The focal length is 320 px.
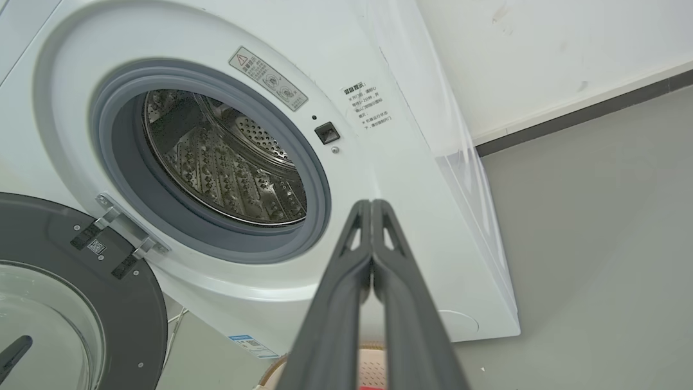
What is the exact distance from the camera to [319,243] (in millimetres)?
493

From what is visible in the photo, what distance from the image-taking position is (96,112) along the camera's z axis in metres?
0.413

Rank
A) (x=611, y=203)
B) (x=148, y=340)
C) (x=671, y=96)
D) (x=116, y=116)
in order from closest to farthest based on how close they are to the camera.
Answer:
(x=116, y=116), (x=148, y=340), (x=611, y=203), (x=671, y=96)

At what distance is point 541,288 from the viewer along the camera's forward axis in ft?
1.910

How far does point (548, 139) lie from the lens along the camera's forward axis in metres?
0.875

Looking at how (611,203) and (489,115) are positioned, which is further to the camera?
(489,115)

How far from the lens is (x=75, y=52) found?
1.189 feet

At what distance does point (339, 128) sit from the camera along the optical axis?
352mm

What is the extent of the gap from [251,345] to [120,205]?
0.430m

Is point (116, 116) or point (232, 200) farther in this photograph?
point (232, 200)

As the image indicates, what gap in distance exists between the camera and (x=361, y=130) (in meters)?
0.326

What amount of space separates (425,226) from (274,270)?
29.7 centimetres

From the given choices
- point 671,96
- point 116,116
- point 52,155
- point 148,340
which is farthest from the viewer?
point 671,96

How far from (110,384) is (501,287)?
24.68 inches

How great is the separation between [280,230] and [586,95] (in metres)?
0.855

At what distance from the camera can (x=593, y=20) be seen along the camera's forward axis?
0.687 meters

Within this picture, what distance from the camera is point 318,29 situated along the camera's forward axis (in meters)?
0.273

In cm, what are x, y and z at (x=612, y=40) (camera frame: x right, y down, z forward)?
(64.2, -37.4, 70.1)

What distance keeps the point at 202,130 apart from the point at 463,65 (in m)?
0.709

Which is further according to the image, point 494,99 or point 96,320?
point 494,99

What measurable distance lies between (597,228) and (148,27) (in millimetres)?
803

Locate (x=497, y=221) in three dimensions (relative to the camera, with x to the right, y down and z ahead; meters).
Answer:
(0.370, 0.066, 0.757)

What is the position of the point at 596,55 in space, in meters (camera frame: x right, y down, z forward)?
(0.621, -0.348, 0.729)
